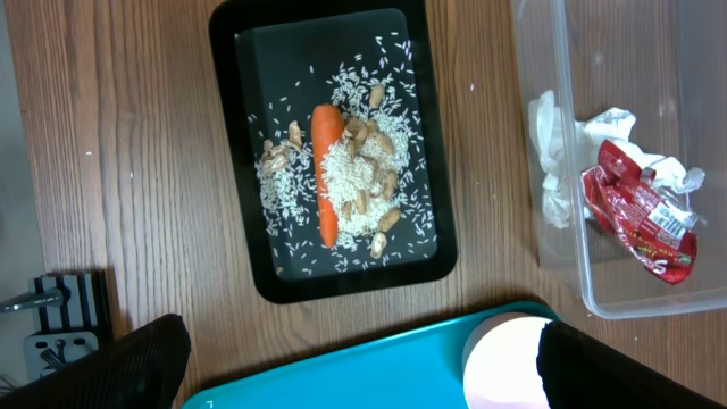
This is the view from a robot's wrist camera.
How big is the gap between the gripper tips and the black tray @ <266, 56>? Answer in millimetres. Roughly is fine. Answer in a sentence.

It measures 324 mm.

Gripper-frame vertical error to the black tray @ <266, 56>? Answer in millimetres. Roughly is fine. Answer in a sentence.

Move 46 mm up.

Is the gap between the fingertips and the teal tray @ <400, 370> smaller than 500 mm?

Yes.

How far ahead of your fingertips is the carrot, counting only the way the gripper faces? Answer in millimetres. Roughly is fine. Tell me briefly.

Approx. 257 mm.

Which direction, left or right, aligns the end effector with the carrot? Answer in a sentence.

Pretty sure it's left.

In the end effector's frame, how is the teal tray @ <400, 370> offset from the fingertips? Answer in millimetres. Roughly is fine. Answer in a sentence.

It's 37 mm right, 249 mm down and 196 mm forward.

